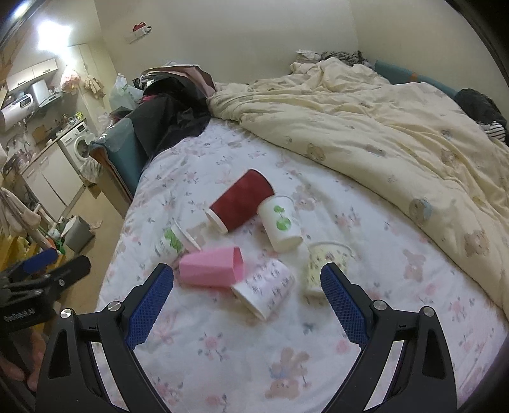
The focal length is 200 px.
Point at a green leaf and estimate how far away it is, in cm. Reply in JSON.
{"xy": [282, 222], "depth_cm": 31.3}
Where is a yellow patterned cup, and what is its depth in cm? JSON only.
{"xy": [315, 273], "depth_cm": 24.8}
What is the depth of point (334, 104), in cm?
60.8
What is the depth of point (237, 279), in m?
0.28
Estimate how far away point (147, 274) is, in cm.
34.3
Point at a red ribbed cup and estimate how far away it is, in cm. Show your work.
Position in the image: (240, 200)
Edge pixels: (217, 225), (266, 178)
Span in the image = sqrt((266 - 217)^2 + (225 - 178)^2) = 68 px
True span ≈ 13.0 cm
Distance = focal length * true span / span in the image = 200 * 13.0 / 68 = 38.2 cm
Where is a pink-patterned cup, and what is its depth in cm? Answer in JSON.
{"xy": [266, 291], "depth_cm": 23.4}
